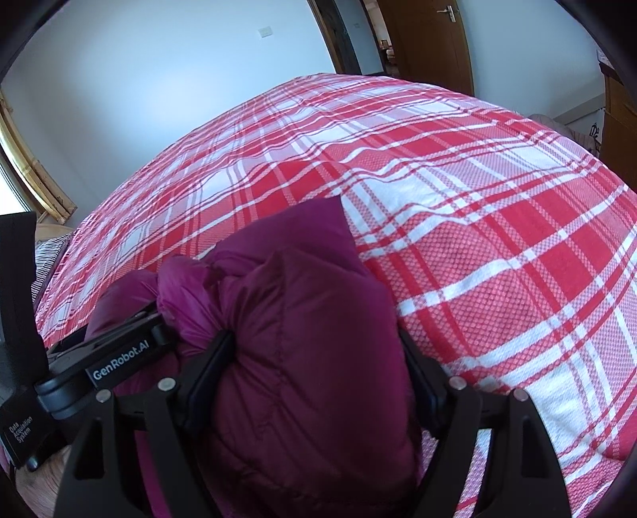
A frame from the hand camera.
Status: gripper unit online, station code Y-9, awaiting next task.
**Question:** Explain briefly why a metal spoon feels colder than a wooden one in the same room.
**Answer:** Metal conducts heat away from your hand faster than wood does.

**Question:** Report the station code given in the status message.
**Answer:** Station code Y-9

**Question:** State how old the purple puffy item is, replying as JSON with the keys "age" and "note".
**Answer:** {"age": null, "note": "The photo can't show how old the item is."}

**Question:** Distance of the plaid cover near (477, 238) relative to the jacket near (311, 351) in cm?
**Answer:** Roughly 10.5 centimetres.

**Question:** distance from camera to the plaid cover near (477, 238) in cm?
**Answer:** Approximately 10.9 centimetres.

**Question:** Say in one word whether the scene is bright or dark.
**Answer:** Bright

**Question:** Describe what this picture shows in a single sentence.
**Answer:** A black gripper holds a purple puffy item over a bed with a red and white plaid cover, in a room with pale walls and an open brown door.

